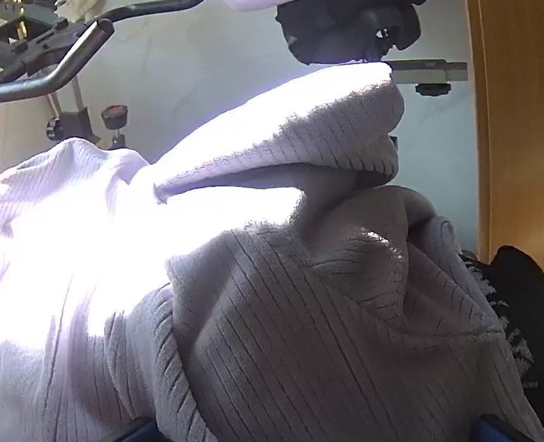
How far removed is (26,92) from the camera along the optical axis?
653mm

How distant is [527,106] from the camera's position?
36.5cm

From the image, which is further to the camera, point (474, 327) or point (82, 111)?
point (82, 111)

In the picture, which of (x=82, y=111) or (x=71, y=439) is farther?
(x=82, y=111)

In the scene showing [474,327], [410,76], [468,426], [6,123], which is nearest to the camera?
[468,426]

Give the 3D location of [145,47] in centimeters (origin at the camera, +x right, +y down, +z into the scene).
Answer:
(-33.4, -46.3, 117.5)

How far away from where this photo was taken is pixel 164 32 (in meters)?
1.142

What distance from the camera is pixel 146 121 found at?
126.9cm

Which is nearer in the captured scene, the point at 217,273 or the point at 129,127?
the point at 217,273

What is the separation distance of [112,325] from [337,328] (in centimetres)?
7.4

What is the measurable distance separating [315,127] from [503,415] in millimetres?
116

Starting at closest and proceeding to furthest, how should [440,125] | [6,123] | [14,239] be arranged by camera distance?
[14,239] → [440,125] → [6,123]

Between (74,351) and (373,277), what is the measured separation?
104mm

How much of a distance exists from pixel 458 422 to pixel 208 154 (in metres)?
0.123

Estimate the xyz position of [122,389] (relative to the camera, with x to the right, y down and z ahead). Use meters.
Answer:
(-0.047, 0.050, 0.137)

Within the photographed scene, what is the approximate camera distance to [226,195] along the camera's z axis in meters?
0.162

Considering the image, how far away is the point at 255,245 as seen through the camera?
139 mm

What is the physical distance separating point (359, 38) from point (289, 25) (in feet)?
0.409

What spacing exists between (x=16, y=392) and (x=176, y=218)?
0.088 m

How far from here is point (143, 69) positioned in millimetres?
1202

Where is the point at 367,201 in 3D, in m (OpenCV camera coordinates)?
(0.035, -0.008, 0.177)

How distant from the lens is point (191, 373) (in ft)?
0.424

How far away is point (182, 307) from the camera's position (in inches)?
5.42
